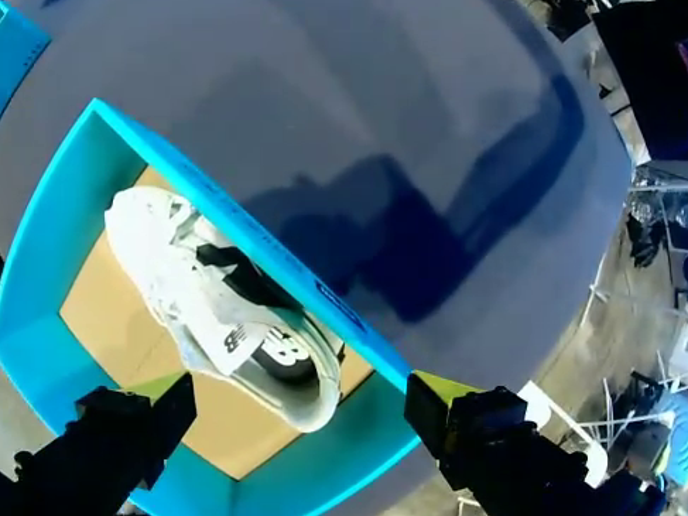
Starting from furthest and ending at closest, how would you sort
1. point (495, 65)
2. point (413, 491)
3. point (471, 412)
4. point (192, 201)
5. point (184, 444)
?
point (413, 491), point (495, 65), point (184, 444), point (192, 201), point (471, 412)

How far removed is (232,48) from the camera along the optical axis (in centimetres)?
28.3

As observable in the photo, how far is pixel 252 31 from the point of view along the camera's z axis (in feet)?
0.933

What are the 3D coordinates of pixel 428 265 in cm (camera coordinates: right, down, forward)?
(9.9, 0.8, 33.8)

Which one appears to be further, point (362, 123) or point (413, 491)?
point (413, 491)

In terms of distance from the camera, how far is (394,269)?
0.332 meters

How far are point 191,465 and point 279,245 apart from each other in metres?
0.313

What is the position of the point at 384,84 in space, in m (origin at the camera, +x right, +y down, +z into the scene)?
(0.055, -0.207, 0.314)

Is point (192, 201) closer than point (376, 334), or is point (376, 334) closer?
point (192, 201)

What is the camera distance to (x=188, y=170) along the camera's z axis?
0.757 feet

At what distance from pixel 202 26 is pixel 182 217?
28.4 centimetres

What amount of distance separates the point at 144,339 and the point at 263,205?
0.217 meters

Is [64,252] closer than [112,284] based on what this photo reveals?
Yes

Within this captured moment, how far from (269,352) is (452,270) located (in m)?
0.228

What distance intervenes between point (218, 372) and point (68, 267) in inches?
9.63

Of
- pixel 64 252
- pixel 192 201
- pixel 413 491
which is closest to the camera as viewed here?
pixel 192 201

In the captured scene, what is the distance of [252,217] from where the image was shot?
304 millimetres

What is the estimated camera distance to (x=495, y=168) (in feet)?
1.125

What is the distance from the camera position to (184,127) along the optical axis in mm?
284

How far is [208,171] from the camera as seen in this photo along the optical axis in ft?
0.963

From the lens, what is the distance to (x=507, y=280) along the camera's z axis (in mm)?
358

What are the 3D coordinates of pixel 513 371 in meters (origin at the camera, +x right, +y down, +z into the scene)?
(0.260, 0.165, 0.375)

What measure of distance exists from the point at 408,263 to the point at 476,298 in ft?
0.352
